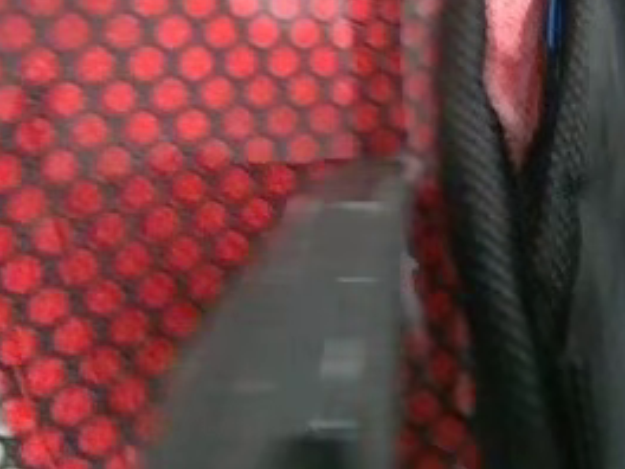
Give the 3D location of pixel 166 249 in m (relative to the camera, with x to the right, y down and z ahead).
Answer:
(-0.015, 0.001, 0.107)

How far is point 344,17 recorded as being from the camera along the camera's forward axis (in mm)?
111

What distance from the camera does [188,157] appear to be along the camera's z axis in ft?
0.36

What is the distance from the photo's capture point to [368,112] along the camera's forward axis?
0.370 feet

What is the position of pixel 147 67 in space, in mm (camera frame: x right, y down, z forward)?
(-18, -19, 108)

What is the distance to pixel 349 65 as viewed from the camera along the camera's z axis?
0.365ft

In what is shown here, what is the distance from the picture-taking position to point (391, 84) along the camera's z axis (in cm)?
11.3

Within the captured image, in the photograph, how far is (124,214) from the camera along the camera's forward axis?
0.11 m

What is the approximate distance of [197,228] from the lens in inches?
4.24

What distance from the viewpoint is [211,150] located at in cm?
10.9

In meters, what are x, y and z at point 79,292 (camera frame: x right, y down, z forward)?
(-0.024, 0.006, 0.107)

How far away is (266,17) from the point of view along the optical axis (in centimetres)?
11.0
